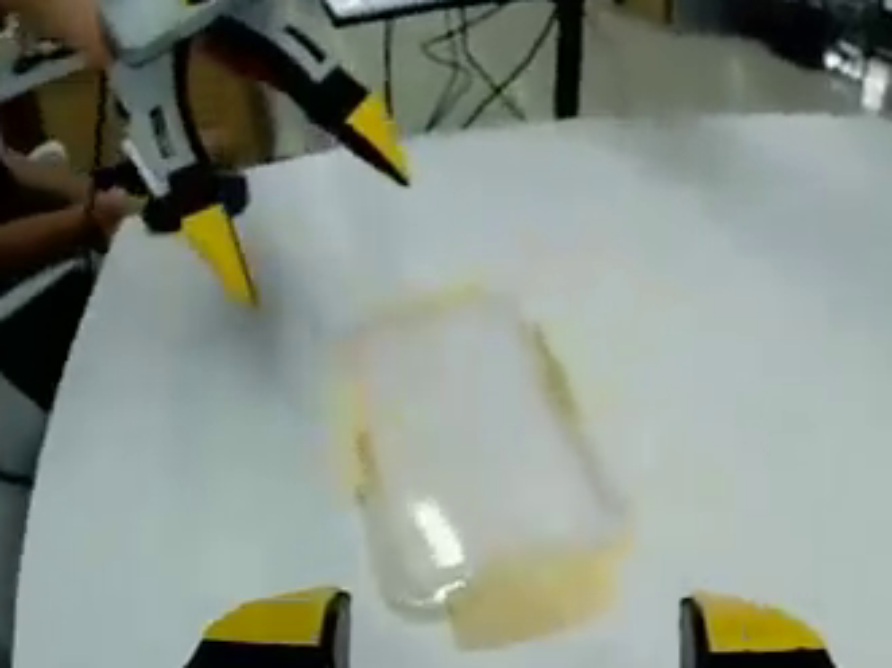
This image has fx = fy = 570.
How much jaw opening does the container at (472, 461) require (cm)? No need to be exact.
The real width of the container at (472, 461) is roughly 11 centimetres.
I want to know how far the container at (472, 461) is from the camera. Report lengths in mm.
The z-distance from the camera to the container at (472, 461) is 256 millimetres.
